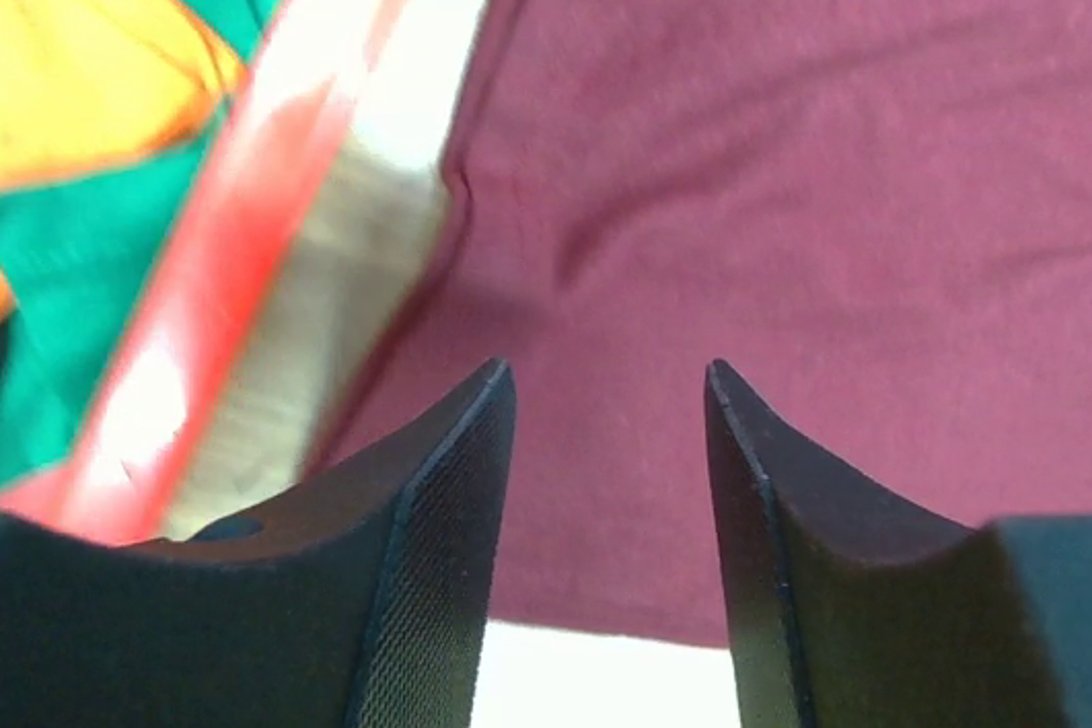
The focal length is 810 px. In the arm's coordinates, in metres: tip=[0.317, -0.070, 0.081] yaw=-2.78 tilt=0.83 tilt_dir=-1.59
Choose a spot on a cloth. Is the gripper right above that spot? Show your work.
Cloth: pixel (83, 27)
Going straight down, the gripper lands at: (518, 323)
Error right in the image: about -0.089 m
Error up in the image: about 0.067 m
Image right, in the arm's axes = (cos(yaw), sin(yaw)) = (cos(-2.78), sin(-2.78)) = (-0.935, -0.354)
Image up, in the arm's axes = (-sin(yaw), cos(yaw)) = (0.354, -0.935)
Move = error right * image right + error up * image up = -0.089 * (-0.935, -0.354) + 0.067 * (0.354, -0.935) = (0.107, -0.031) m
Goal = tip + move = (0.317, -0.070) + (0.107, -0.031) = (0.424, -0.101) m
Distance to move = sqrt(0.107^2 + (-0.031)^2) = 0.111 m
Lined up (within 0.02 m)? 0.111 >= 0.02, so no
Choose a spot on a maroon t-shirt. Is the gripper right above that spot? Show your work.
Maroon t-shirt: pixel (877, 95)
Going straight down, the gripper lands at: (518, 323)
Error right in the image: about 0.110 m
Error up in the image: about 0.062 m
Image right, in the arm's axes = (cos(yaw), sin(yaw)) = (cos(-2.78), sin(-2.78)) = (-0.935, -0.354)
Image up, in the arm's axes = (-sin(yaw), cos(yaw)) = (0.354, -0.935)
Move = error right * image right + error up * image up = 0.110 * (-0.935, -0.354) + 0.062 * (0.354, -0.935) = (-0.081, -0.097) m
Goal = tip + move = (0.317, -0.070) + (-0.081, -0.097) = (0.236, -0.167) m
Distance to move = sqrt((-0.081)^2 + (-0.097)^2) = 0.126 m
Lined up (within 0.02 m)? 0.126 >= 0.02, so no
